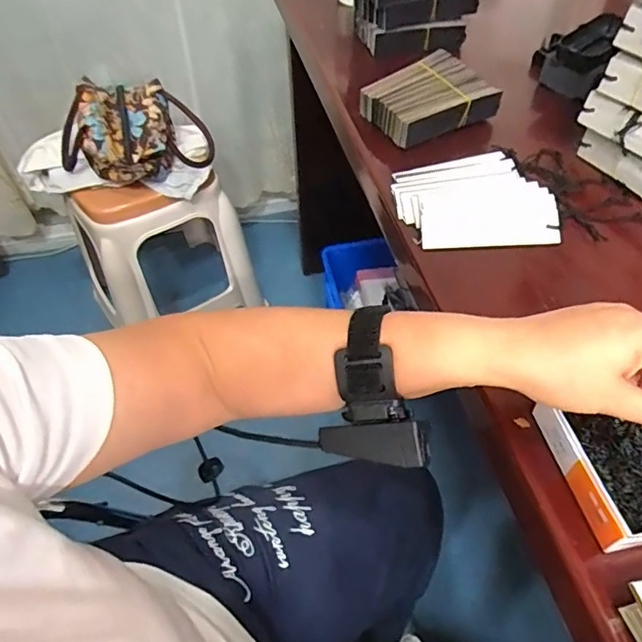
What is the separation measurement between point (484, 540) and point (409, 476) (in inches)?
19.74

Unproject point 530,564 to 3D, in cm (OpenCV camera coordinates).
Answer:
(37.5, 43.5, 91.7)

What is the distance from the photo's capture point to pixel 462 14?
0.67 metres

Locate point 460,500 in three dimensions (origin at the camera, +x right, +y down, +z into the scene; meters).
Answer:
(0.277, 0.355, 1.015)

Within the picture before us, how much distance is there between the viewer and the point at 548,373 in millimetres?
289

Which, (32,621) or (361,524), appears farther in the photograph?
(361,524)

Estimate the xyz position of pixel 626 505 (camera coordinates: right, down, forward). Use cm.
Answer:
(18.6, 11.2, 31.2)

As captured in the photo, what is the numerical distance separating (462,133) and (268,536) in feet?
1.58

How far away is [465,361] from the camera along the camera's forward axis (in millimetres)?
295

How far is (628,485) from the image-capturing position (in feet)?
1.05

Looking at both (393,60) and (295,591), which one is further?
(393,60)

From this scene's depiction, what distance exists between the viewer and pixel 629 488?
31.9cm

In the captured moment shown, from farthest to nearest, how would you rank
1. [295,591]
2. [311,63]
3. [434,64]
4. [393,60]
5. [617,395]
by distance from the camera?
1. [311,63]
2. [393,60]
3. [434,64]
4. [295,591]
5. [617,395]

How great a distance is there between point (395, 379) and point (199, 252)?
1.26 meters

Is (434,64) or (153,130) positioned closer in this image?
(434,64)

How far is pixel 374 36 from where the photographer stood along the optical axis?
0.68m

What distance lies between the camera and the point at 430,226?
1.545 ft

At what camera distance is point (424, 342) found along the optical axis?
0.981 feet

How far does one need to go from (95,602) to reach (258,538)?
0.28 meters

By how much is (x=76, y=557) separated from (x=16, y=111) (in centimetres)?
122.8

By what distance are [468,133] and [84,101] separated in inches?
27.52

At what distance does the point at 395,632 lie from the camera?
754mm

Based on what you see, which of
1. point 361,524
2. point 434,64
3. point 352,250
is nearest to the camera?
point 361,524
